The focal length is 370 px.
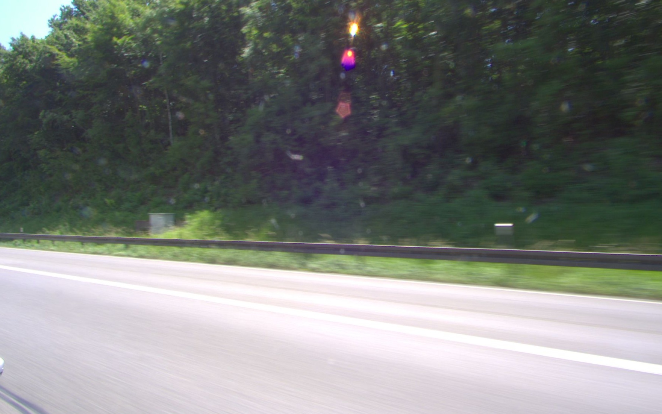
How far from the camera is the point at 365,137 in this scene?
1994cm

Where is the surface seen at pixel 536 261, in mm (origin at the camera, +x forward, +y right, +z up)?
(8027, 4475, -1148)

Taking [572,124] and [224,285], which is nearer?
[224,285]

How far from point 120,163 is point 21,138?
2073 cm

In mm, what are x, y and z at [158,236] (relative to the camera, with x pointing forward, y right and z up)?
(16760, -7837, -1308)

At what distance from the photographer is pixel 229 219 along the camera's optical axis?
18.1 metres

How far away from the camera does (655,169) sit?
12.3 m

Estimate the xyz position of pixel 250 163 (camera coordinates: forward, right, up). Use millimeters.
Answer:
(22807, -4952, 2581)

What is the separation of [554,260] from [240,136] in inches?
791

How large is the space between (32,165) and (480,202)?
175ft

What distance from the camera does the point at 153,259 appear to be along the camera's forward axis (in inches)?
541

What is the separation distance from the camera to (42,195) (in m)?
37.0

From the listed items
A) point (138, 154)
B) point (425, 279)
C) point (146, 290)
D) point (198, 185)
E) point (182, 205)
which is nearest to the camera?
point (146, 290)

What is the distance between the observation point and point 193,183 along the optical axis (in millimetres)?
25985

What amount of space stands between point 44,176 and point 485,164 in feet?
169

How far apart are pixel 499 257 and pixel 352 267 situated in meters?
3.71

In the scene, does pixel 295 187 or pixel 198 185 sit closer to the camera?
pixel 295 187

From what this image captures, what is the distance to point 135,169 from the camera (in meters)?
34.8

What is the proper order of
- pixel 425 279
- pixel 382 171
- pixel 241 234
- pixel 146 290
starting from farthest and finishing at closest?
pixel 382 171, pixel 241 234, pixel 425 279, pixel 146 290

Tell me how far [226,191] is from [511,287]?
1694 centimetres

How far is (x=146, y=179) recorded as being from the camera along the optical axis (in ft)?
99.8

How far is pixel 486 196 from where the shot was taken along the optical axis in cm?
1313

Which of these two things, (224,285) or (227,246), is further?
(227,246)
